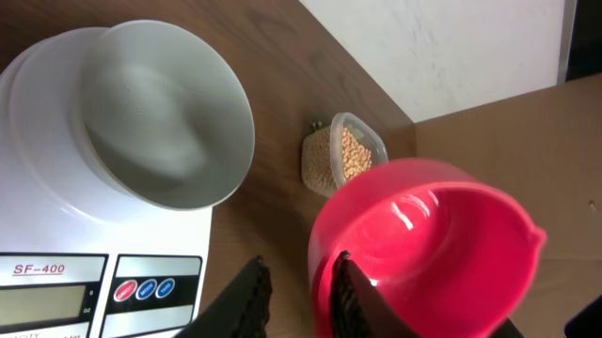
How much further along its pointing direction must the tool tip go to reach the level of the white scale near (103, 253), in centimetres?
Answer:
Approximately 8.1 centimetres.
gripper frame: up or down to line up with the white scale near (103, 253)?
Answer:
The gripper should go down.
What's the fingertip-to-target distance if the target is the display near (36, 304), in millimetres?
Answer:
About 171 millimetres.
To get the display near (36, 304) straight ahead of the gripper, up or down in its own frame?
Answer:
It's down.
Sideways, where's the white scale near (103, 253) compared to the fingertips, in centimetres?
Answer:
Looks like 12.9 centimetres left.
